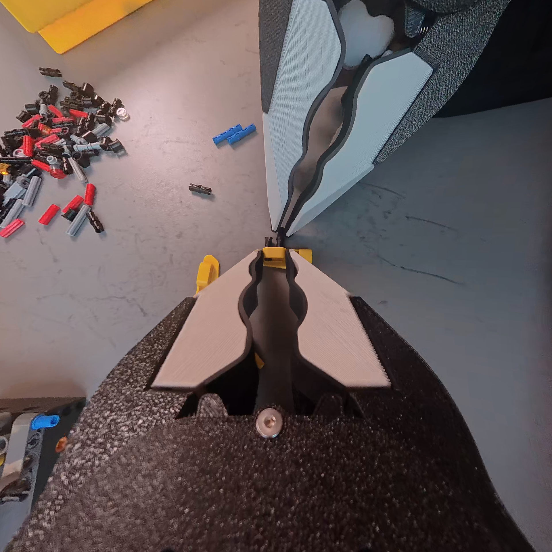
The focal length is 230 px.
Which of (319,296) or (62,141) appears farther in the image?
(62,141)

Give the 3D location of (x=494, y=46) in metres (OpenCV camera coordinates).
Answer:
(0.156, -0.164, 0.166)

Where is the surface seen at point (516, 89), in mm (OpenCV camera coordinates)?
(176, -136, 169)

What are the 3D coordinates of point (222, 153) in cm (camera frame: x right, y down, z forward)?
(-4.1, -9.4, 17.7)

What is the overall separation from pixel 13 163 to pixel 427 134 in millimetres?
310

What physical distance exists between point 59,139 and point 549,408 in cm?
37.1

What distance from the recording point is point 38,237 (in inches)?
6.47

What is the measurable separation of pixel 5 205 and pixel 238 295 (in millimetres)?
202

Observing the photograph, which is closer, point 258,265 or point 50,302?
point 258,265

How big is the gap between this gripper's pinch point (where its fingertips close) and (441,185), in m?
0.13

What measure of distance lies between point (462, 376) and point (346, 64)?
0.18 metres

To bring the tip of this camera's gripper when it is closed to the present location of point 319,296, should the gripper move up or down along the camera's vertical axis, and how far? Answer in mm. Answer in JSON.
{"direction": "down", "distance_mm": 23}

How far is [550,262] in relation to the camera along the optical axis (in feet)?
0.49

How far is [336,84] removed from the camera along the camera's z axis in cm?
14.4

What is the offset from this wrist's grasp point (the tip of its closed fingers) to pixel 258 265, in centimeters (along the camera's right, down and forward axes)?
(-1.0, 0.9, -3.0)

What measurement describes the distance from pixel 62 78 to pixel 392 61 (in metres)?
0.26

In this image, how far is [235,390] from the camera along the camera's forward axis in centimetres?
7.2

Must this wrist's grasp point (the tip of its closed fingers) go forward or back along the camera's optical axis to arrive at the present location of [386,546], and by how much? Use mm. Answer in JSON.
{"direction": "back", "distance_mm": 116}

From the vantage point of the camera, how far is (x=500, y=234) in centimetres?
15.6

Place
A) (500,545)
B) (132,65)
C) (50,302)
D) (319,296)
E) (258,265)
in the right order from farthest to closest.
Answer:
(132,65)
(50,302)
(258,265)
(319,296)
(500,545)

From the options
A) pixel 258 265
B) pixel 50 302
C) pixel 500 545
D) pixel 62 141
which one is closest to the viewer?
pixel 500 545

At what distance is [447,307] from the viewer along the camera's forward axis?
0.15m

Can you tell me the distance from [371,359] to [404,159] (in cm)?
16.4

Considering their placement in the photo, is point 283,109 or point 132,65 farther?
point 132,65

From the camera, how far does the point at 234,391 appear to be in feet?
0.23

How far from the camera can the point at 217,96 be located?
19.0cm

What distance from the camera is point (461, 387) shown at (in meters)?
0.14
